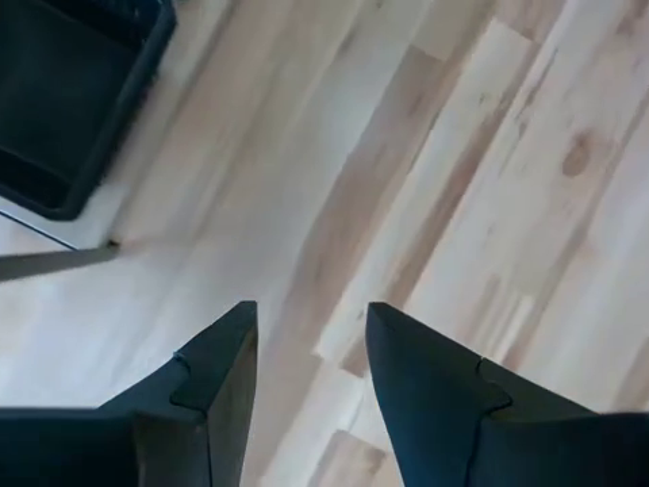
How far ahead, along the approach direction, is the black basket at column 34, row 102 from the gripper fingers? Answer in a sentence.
The black basket at column 34, row 102 lies ahead of the gripper tips, along the gripper axis, by 17.4 cm.
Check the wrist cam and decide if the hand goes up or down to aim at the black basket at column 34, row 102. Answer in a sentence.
To point straight at the black basket at column 34, row 102, the robot's hand shifts in its camera picture up.
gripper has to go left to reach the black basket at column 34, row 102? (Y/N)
Y
